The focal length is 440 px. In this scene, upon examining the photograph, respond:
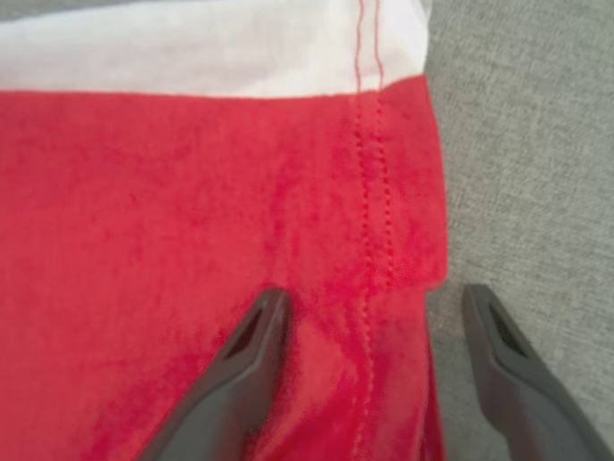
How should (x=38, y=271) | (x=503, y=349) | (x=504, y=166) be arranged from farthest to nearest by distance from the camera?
(x=38, y=271) → (x=504, y=166) → (x=503, y=349)

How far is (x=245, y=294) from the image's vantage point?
108 millimetres

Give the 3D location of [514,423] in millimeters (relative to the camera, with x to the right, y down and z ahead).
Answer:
(36, 34, 71)

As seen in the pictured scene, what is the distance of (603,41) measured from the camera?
11.4cm

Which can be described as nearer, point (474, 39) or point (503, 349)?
point (503, 349)

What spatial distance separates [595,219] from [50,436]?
0.462 ft

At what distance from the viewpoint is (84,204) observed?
0.127 meters

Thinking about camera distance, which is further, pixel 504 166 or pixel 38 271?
pixel 38 271

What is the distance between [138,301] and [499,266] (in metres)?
0.091

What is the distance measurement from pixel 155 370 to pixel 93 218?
0.150 feet

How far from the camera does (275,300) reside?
10.3 centimetres

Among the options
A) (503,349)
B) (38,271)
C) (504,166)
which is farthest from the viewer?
(38,271)

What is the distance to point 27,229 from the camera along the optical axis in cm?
12.7

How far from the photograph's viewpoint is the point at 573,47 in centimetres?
11.5

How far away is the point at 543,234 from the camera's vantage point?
99 millimetres

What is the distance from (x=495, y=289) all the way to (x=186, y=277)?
0.076 m

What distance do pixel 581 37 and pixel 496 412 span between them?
0.104 m

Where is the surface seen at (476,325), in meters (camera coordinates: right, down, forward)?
(0.035, 0.020, 0.087)

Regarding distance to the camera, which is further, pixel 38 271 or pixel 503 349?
pixel 38 271

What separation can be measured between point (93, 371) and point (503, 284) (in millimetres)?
104

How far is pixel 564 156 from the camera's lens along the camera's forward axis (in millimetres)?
104

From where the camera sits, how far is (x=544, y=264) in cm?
9.6

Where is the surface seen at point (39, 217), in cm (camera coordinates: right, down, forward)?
(-7.3, -0.3, 12.7)
